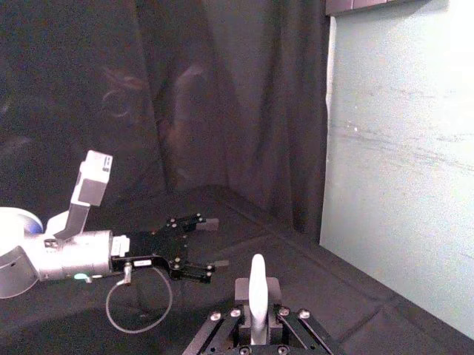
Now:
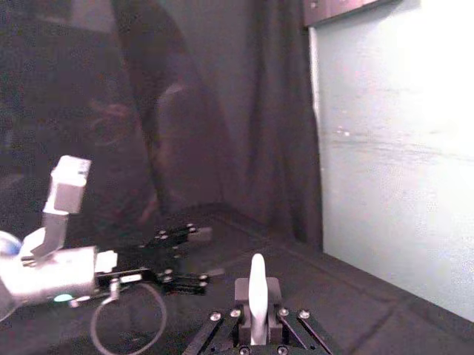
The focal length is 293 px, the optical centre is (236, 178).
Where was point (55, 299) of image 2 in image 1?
[74, 277]
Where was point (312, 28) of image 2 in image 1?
[333, 18]
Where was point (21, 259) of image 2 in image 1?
[45, 241]
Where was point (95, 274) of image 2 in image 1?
[111, 257]
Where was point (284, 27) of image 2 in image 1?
[304, 14]
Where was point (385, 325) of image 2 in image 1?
[371, 322]
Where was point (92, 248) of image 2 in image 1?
[108, 233]
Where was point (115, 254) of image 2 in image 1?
[128, 239]
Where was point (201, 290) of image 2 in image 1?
[207, 278]
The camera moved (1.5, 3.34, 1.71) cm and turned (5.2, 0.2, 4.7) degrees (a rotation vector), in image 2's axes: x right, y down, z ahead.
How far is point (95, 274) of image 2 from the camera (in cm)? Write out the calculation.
Match in image 1: (111, 257)
Lens distortion: small
Without the rotation = (111, 257) rotated by (-5.2, -0.2, -4.7) degrees = (114, 297)
Shift in y = 297 - 274 = 23 px
Pixels from centre = 297 - 178 = 119 px
Depth = (focal length * move down - pixels from centre * move ahead) / shift = (293 * 3.34 - 119 * 1.71) / 23 = (978.62 - 203.49) / 23 = 775.13 / 23 = 33.7 cm
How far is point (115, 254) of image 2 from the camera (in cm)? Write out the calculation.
Match in image 1: (128, 239)
Lens distortion: small
Without the rotation = (128, 239) rotated by (-5.2, -0.2, -4.7) degrees = (131, 276)
Shift in y = 276 - 254 = 22 px
Pixels from centre = 276 - 178 = 98 px
Depth = (focal length * move down - pixels from centre * move ahead) / shift = (293 * 3.34 - 98 * 1.71) / 22 = (978.62 - 167.58) / 22 = 811.04 / 22 = 36.9 cm
